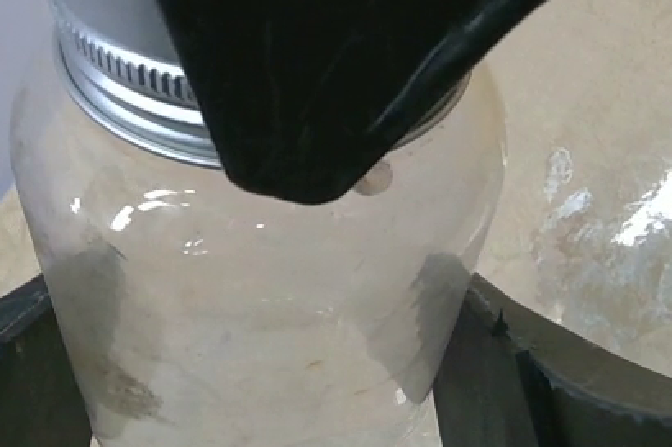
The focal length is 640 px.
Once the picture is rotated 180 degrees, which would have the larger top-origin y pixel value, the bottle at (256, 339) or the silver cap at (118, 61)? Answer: the silver cap
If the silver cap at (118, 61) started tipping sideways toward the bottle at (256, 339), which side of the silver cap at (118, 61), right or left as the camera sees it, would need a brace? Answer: right
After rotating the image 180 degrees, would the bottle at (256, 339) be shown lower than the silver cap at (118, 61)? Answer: no
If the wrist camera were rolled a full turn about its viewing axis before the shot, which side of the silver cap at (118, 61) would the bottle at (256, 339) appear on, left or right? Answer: right
